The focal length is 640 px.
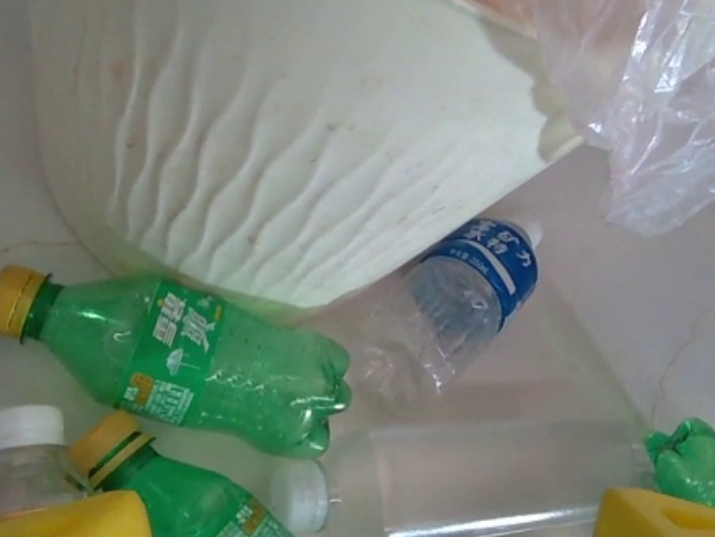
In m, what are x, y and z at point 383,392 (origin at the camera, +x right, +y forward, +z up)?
(0.014, 0.353, -0.069)

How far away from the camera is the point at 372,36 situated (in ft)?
0.492

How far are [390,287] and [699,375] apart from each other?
0.286 metres

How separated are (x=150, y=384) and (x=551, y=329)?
0.290m

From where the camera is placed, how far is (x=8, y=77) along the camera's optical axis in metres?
0.348

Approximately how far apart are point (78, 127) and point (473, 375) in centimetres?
26.7

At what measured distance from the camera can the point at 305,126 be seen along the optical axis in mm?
184

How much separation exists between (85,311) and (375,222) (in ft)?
0.427

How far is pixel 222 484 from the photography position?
0.261 metres

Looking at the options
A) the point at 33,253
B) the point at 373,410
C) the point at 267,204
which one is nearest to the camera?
the point at 267,204

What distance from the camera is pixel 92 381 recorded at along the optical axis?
0.265 metres

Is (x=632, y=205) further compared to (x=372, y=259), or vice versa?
(x=372, y=259)

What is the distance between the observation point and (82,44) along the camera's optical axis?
0.207 metres

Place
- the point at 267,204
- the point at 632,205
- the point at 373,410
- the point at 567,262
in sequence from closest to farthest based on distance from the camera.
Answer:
the point at 632,205 < the point at 267,204 < the point at 373,410 < the point at 567,262

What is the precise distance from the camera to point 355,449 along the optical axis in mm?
295

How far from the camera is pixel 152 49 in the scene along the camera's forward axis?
0.601 feet

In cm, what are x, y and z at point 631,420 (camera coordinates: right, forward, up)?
(19.3, 44.5, -10.7)

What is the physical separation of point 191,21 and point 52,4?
0.076 metres

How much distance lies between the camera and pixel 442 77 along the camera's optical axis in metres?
0.158

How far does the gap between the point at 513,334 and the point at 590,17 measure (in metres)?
0.326

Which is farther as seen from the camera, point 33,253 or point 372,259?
point 33,253

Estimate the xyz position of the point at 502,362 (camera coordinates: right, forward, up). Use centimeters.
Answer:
(9.5, 41.7, -6.1)

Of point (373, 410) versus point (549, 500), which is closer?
point (549, 500)
